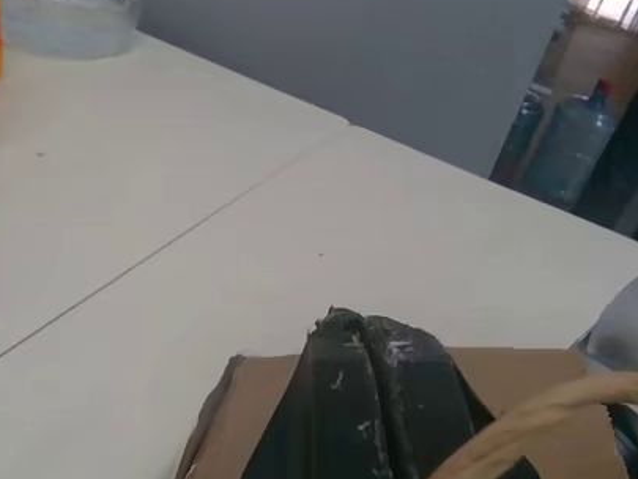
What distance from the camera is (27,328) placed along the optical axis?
341 millimetres

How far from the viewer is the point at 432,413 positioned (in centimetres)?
6.5

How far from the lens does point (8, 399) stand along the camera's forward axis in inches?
11.74

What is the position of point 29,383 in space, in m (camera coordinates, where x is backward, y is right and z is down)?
(-0.308, -0.147, 0.073)

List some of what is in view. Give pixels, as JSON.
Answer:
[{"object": "cord handle", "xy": [501, 453]}]

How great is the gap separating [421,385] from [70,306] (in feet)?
1.097

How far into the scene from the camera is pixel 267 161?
57.8 cm

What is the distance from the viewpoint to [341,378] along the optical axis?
0.071 metres

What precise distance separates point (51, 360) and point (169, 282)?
9.5 centimetres

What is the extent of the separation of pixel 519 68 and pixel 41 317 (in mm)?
634

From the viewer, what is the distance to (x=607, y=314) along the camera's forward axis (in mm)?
263

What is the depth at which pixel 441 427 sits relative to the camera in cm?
6.4

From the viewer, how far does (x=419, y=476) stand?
59 millimetres

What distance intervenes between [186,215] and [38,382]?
0.627 ft

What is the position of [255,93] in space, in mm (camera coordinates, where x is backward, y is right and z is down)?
(-721, -72, -165)
